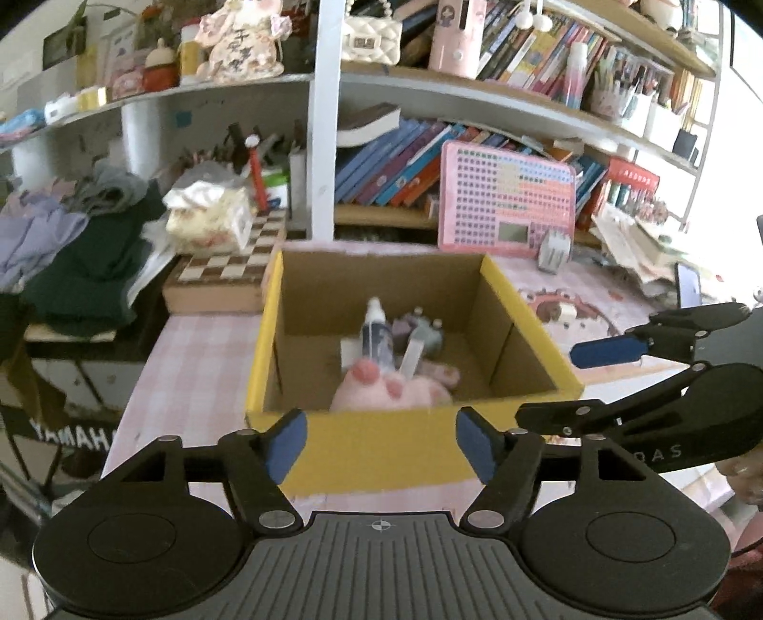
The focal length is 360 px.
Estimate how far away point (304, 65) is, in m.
0.494
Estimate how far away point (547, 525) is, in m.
0.055
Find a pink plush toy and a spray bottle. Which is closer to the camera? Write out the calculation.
Pink plush toy: pixel (364, 390), depth ≈ 27.6 cm
Spray bottle: pixel (375, 334), depth ≈ 34.6 cm
Compare the depths: 27.6 < 34.6
Closer to the camera: pink plush toy
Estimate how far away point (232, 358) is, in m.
0.385
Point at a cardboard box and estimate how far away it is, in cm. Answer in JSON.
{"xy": [507, 360], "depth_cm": 34.6}
